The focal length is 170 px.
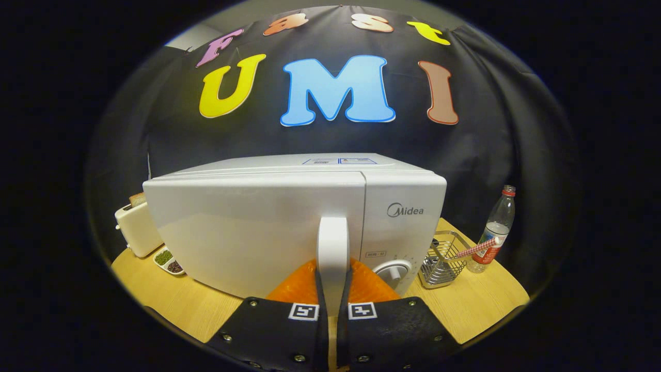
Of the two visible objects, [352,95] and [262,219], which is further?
[352,95]

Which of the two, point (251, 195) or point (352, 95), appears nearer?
point (251, 195)

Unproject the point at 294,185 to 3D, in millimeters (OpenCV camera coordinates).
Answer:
(-28, -5, 114)

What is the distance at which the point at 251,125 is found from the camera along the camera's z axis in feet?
1.561

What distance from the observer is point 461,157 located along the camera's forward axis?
1.452 ft

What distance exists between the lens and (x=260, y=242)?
0.131 meters

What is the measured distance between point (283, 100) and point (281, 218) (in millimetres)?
508

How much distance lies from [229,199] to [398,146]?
0.485 meters

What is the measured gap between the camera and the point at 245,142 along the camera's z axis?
19.41 inches

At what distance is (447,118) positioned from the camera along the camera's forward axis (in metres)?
0.420

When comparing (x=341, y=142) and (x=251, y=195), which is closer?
(x=251, y=195)

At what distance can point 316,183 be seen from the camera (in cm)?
11.3

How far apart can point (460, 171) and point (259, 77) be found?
2.619 ft

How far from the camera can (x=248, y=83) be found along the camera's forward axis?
0.425 m

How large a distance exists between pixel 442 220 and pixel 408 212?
0.490 metres

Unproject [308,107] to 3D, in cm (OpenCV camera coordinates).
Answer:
(-8.2, -30.1, 45.9)

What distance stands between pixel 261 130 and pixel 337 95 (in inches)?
10.94

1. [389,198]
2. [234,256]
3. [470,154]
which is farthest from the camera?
[470,154]

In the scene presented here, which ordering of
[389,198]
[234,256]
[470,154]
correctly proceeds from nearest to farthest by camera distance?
[389,198] < [234,256] < [470,154]

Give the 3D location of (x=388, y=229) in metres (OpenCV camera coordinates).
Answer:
(0.041, 0.033, 0.125)

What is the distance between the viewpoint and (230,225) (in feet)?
0.414

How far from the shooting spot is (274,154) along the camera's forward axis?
507 mm

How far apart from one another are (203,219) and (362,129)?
1.550 feet
